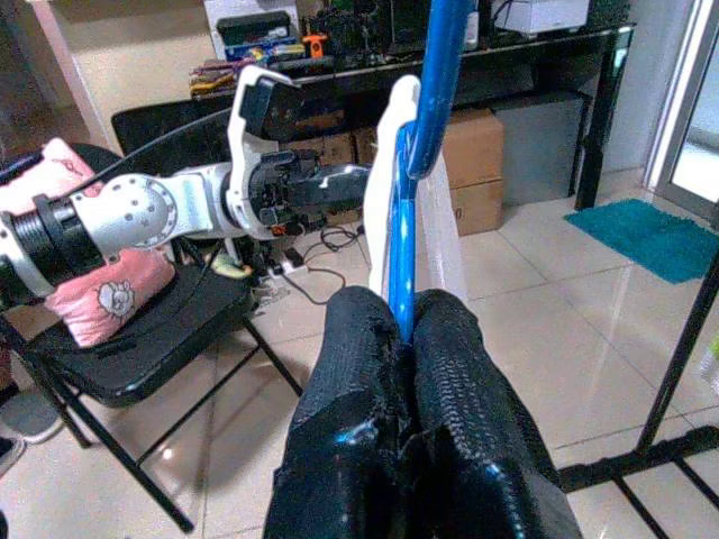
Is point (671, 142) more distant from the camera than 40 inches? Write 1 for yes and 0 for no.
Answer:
1
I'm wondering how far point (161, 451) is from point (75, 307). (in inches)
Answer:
~18.2 inches
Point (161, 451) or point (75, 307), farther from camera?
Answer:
point (161, 451)
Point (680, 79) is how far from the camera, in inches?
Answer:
~63.7 inches
